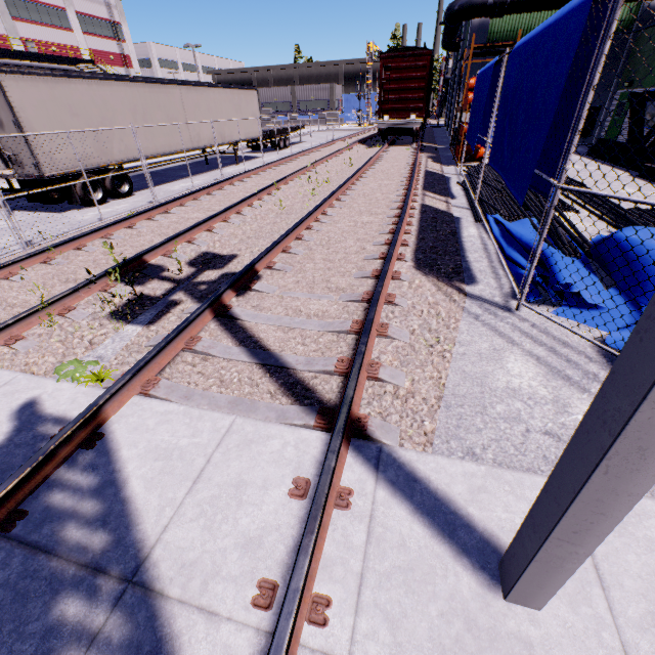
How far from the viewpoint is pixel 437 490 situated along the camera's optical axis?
2.22 m

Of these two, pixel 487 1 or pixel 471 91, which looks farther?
pixel 487 1

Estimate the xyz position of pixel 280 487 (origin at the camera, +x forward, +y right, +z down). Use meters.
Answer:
(2.28, -0.32, 1.11)

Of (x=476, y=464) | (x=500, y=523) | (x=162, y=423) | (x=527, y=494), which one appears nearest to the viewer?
(x=500, y=523)

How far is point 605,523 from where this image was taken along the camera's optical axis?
1203 millimetres

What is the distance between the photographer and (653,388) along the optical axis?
2.88 ft

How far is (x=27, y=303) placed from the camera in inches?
189

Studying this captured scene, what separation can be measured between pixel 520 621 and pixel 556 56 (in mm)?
5062

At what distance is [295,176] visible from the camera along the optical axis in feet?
41.3

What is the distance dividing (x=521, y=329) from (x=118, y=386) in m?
4.43

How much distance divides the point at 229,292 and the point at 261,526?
326cm

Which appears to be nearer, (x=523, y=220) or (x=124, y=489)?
(x=124, y=489)

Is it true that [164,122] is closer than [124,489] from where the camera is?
No

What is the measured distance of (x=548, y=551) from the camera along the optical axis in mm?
1384

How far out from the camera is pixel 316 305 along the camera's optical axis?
14.8 feet

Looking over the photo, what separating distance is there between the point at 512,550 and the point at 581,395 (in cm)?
207

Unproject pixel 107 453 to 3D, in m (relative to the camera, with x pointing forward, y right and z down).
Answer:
(2.56, -1.72, 0.99)

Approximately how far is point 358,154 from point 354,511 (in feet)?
69.4

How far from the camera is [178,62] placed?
242 ft

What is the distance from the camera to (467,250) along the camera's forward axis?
6238mm

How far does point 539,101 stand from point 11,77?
13.3 m

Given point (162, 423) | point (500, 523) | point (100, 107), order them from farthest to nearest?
point (100, 107) → point (162, 423) → point (500, 523)

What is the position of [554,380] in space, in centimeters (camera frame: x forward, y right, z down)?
(326, 226, 52)
